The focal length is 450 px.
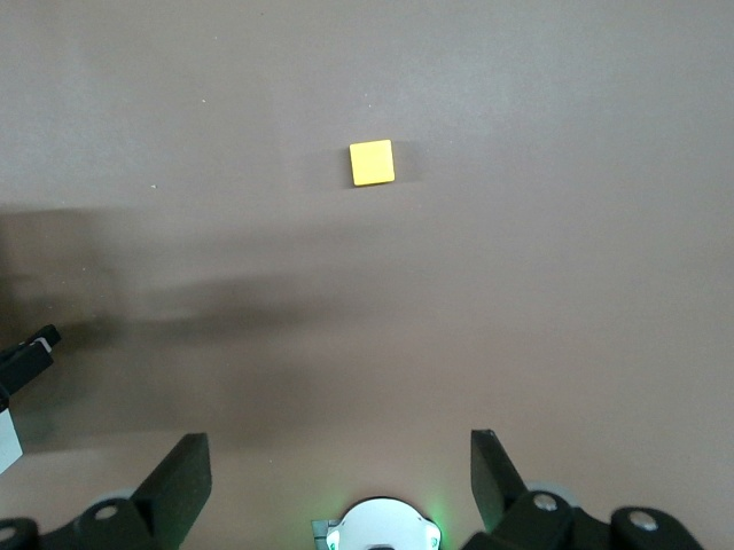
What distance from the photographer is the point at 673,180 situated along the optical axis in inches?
22.82

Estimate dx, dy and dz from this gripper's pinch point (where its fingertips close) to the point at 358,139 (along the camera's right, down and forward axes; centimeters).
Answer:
(-0.4, -23.9, 41.5)

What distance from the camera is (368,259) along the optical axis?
0.62 m

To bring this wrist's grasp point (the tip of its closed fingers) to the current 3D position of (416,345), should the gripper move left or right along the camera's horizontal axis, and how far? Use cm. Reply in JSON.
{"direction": "right", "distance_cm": 7.9}

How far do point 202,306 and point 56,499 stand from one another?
44.4cm

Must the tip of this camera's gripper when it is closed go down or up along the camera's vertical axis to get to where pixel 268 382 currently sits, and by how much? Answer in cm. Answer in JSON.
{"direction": "down", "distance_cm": 10.0}

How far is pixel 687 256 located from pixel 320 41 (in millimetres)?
567

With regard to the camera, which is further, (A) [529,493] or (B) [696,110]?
(B) [696,110]

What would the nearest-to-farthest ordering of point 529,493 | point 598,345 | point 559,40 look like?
point 529,493 < point 559,40 < point 598,345

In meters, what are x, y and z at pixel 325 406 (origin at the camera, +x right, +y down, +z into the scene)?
(-0.069, 0.198, 0.679)

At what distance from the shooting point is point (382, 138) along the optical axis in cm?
57.7

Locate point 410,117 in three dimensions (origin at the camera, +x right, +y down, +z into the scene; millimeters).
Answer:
(52, -205, 570)

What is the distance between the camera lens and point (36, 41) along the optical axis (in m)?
0.56

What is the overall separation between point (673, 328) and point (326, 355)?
1.654 feet

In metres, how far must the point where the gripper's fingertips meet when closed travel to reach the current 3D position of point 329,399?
0.53

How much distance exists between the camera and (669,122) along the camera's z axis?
22.10 inches

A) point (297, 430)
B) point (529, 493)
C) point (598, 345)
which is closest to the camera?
point (529, 493)

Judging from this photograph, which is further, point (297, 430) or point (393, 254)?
point (297, 430)

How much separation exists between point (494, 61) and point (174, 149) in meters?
0.43

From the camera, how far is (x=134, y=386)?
67.9 cm

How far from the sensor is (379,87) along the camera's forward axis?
562 millimetres

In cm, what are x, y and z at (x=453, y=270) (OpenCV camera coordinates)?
(11.7, -0.8, 62.0)

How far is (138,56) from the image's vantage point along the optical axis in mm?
558

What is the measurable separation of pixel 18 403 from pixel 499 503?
83.3 centimetres

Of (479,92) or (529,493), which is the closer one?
(529,493)

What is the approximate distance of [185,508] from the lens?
130 mm

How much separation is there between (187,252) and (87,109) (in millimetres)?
222
